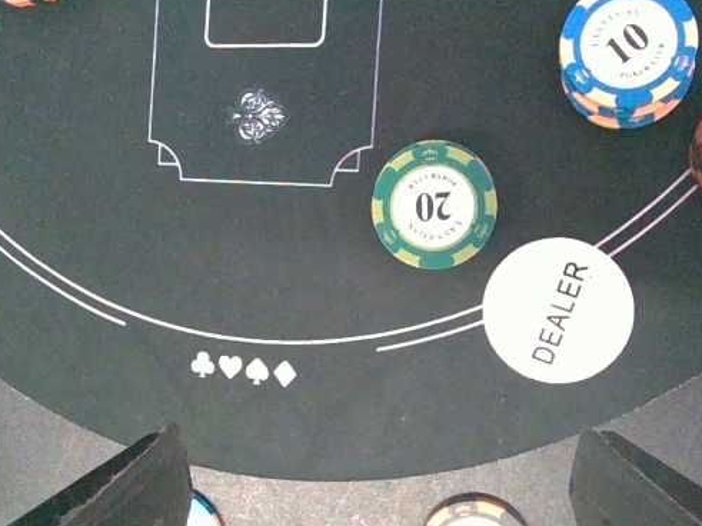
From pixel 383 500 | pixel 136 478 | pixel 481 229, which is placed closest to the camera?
pixel 136 478

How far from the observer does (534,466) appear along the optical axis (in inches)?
7.40

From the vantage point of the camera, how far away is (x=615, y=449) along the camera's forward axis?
7.9cm

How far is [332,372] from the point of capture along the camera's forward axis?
0.658 feet

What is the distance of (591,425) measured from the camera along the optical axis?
182 millimetres

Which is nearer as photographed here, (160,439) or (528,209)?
(160,439)

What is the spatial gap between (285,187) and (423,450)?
10.5 cm

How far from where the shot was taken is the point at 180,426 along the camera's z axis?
0.214 meters

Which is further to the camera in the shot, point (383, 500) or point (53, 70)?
point (53, 70)

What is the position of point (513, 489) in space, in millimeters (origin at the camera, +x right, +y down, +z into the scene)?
(56, 78, 189)

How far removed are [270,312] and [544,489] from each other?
0.113 m

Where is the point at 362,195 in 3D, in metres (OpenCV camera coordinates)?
(0.004, -0.024, 0.197)

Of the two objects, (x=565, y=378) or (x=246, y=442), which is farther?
(x=246, y=442)

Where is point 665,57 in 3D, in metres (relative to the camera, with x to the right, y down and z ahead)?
(0.096, -0.062, 0.166)

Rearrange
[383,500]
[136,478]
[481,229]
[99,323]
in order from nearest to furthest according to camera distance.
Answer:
[136,478], [481,229], [383,500], [99,323]

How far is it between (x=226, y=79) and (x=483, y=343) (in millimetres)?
133

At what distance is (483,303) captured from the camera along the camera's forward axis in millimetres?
187

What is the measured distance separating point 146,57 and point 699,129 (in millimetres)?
194

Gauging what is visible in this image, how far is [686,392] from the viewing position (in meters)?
0.177

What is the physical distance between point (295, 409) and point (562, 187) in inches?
4.76

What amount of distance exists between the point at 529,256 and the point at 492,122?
47 mm

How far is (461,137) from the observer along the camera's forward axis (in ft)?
0.622

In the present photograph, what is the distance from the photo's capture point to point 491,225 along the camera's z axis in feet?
0.574
